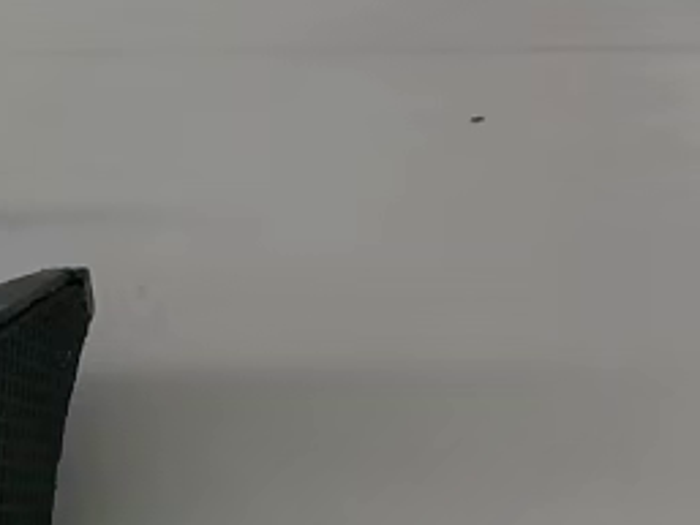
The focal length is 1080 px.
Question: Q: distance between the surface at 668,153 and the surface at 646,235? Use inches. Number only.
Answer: 1.2

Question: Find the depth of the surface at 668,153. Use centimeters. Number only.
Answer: 29.0

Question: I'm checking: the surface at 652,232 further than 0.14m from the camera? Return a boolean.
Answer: True

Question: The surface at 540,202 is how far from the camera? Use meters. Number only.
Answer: 0.283

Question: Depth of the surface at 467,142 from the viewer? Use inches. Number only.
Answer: 11.8

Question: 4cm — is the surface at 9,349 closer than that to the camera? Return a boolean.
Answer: False

